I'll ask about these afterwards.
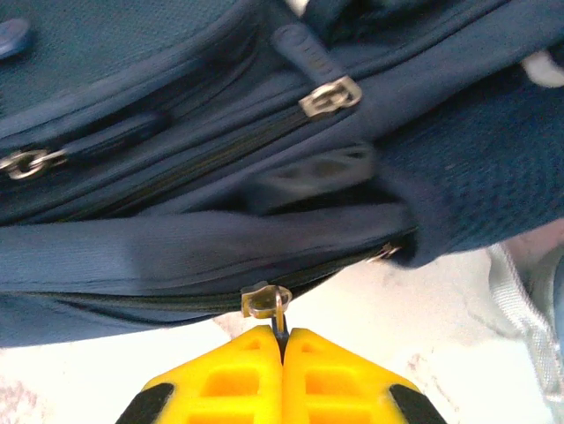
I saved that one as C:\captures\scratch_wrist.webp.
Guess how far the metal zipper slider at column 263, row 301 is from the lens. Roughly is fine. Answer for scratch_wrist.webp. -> 0.09m from the camera.
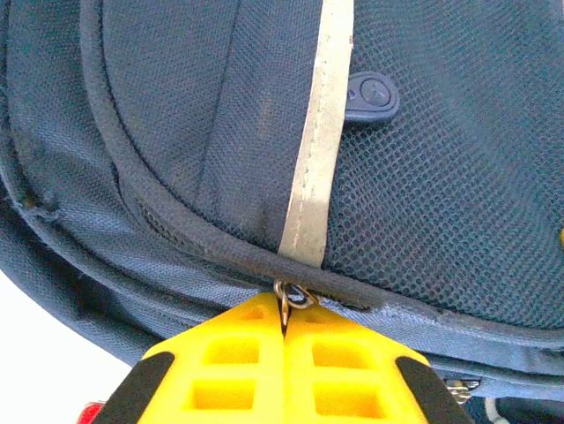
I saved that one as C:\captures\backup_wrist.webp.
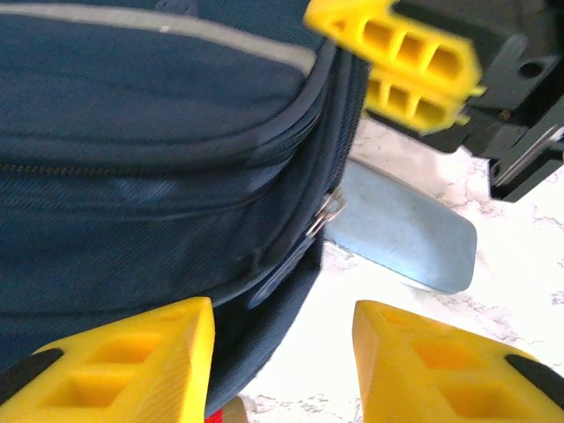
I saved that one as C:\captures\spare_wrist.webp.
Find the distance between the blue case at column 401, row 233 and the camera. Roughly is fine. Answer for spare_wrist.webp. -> About 0.28m from the camera.
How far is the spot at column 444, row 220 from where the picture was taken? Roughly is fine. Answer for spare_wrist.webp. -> It's 0.30m away.
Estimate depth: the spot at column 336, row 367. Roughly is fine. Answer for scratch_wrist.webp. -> About 0.07m from the camera.
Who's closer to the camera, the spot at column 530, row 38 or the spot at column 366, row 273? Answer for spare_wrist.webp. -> The spot at column 530, row 38 is closer.
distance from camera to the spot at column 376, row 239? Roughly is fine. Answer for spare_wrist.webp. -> The spot at column 376, row 239 sits about 0.27m away.
